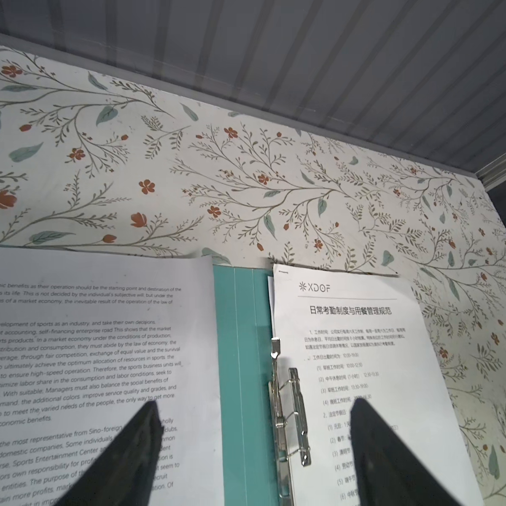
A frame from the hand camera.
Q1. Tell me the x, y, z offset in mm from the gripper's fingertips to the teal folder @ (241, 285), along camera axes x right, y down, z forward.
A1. (-12, -19, 201)

